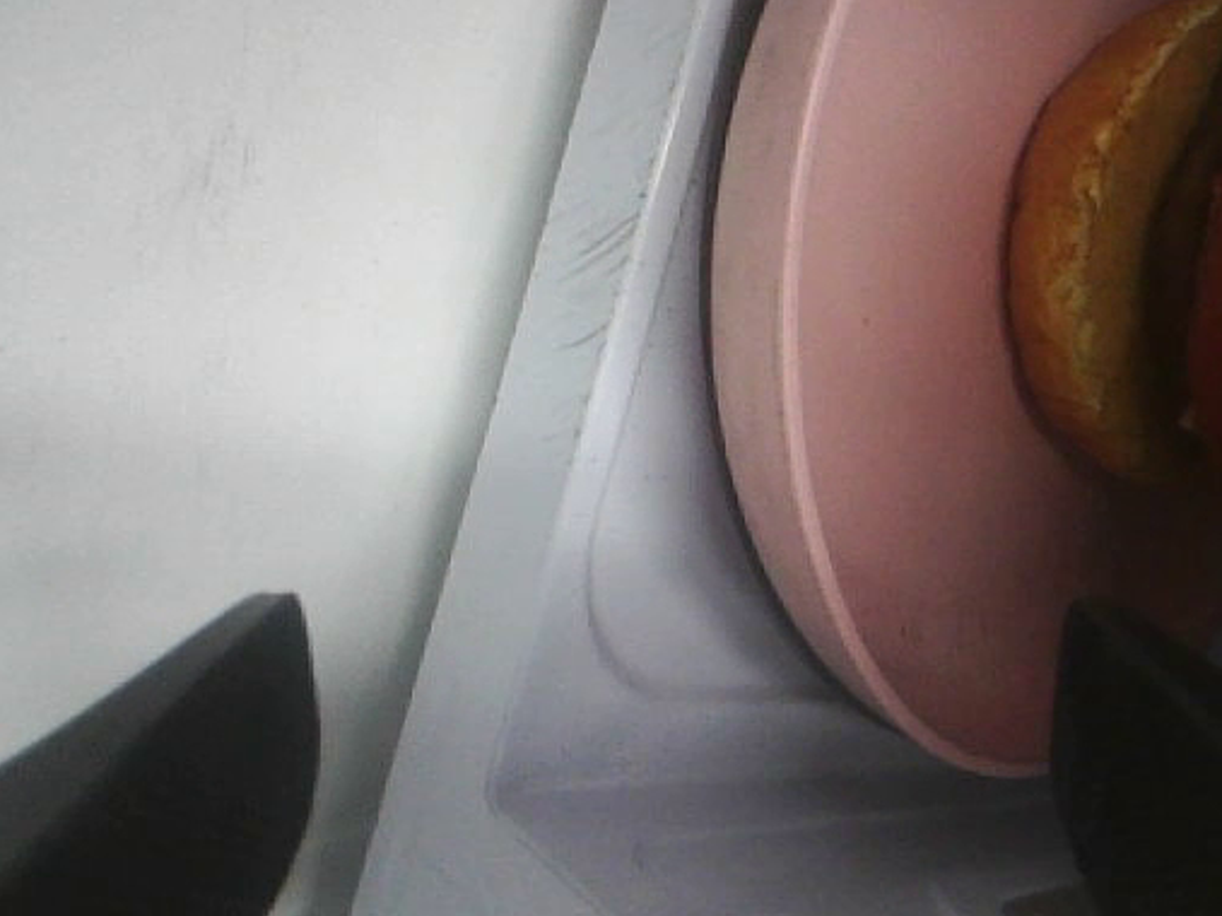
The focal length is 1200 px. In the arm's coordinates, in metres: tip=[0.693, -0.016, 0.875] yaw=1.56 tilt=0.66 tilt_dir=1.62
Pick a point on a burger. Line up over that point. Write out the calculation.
Burger: at (1218, 247)
Spot straight below the gripper: (238, 361)
Error right in the picture ≈ 0.164 m
Error up in the picture ≈ 0.016 m
Picture right, in the arm's axes = (cos(yaw), sin(yaw)) = (cos(1.56), sin(1.56)) = (0.011, 1.000)
Picture up, in the arm's axes = (-sin(yaw), cos(yaw)) = (-1.000, 0.011)
Move = error right × picture right + error up × picture up = 0.164 × (0.011, 1.000) + 0.016 × (-1.000, 0.011) = (-0.014, 0.164) m
New position = tip + move = (0.693, -0.016) + (-0.014, 0.164) = (0.679, 0.148) m
Distance to move = √((-0.014)² + 0.164²) = 0.165 m
Lined up before the move (within 0.02 m)? 0.165 ≥ 0.02, so no
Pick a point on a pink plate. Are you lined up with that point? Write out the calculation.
Pink plate: at (905, 343)
Spot straight below the gripper: (238, 361)
Error right in the picture ≈ 0.121 m
Error up in the picture ≈ -0.007 m
Picture right, in the arm's axes = (cos(yaw), sin(yaw)) = (cos(1.56), sin(1.56)) = (0.011, 1.000)
Picture up, in the arm's axes = (-sin(yaw), cos(yaw)) = (-1.000, 0.011)
Move = error right × picture right + error up × picture up = 0.121 × (0.011, 1.000) + (-0.007) × (-1.000, 0.011) = (0.008, 0.121) m
New position = tip + move = (0.693, -0.016) + (0.008, 0.121) = (0.701, 0.105) m
Distance to move = √(0.008² + 0.121²) = 0.121 m
Lined up (within 0.02 m)? 0.121 ≥ 0.02, so no
